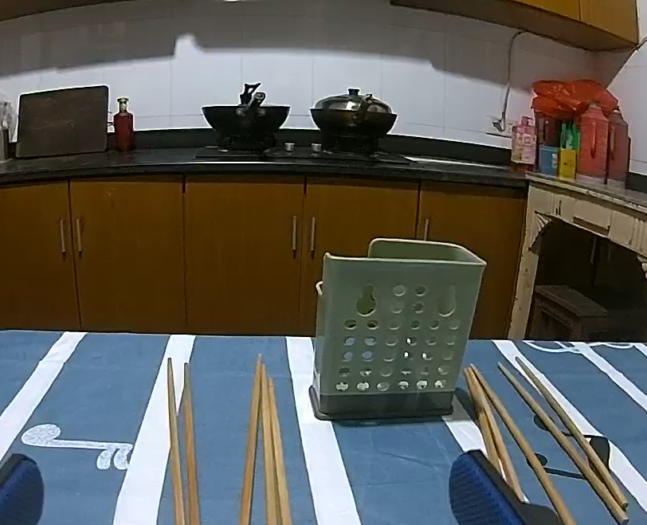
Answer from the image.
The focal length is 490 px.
1. Less than 0.9 m from the camera: is that where the surface at (36, 80) is? Yes or no?
No
2. I want to know how far the surface at (384, 118) is from the surface at (138, 16). Answer in a sentence.
The estimated distance from the surface at (138, 16) to the surface at (384, 118) is 1.12 m.
3. Please compute the straight-line distance between the surface at (135, 389) and the surface at (637, 238). Answer in a sentence.
Between the surface at (135, 389) and the surface at (637, 238), the distance is 1.15 m.
4. Who's farther from the camera here, the surface at (372, 487) or the surface at (135, 389)? Answer in a sentence.
Between the surface at (372, 487) and the surface at (135, 389), the object deeper in the scene is the surface at (135, 389).
